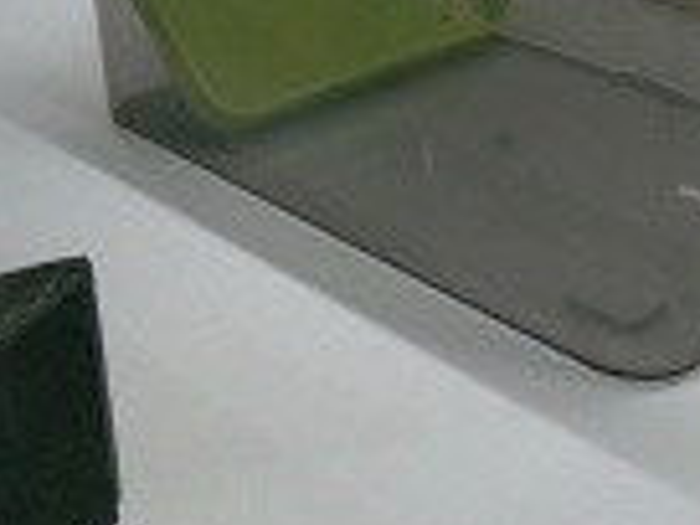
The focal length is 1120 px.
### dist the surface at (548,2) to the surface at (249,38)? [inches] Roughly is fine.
~4 in

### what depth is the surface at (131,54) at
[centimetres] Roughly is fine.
~36 cm

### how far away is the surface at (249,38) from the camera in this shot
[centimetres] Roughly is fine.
~31 cm

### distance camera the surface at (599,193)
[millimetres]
~245 mm

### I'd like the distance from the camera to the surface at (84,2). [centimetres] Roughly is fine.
~49 cm

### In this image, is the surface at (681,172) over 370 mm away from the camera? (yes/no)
no

